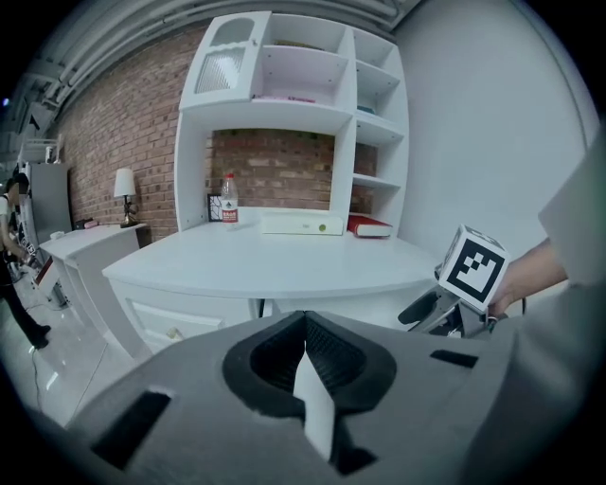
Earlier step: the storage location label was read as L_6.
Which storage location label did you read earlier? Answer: L_6
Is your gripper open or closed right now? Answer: It looks closed, or nearly so.
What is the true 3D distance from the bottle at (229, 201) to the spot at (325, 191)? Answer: 55.2 cm.
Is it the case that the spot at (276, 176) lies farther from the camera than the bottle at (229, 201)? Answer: Yes.
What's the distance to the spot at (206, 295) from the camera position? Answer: 21.0 cm.
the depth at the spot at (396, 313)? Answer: 32.0 cm.
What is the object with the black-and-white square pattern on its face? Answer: It is a white cube with a printed fiducial marker, mounted on another gripper.
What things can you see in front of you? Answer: I can see a white desk with shelves, a plastic bottle, a long pale box, a red book-like object, a lamp, a brick wall, a person and another gripper with a marker cube.
